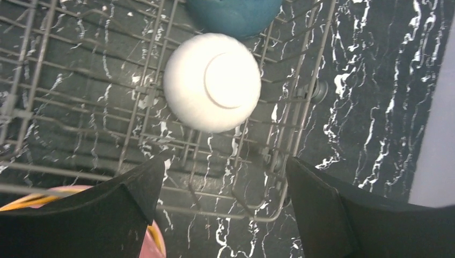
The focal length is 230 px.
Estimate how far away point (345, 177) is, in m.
0.41
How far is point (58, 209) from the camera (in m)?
0.07
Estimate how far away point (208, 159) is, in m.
0.32
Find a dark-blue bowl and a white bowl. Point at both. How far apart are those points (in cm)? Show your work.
Dark-blue bowl: at (237, 18), depth ~ 25.5 cm
White bowl: at (212, 74), depth ~ 22.6 cm
Offset in the image plane ~ 7.4 cm
Depth offset = 25.5 - 22.6 = 2.9 cm
Total distance = sqrt(offset in the image plane**2 + depth offset**2) = sqrt(7.4**2 + 2.9**2) = 7.9 cm
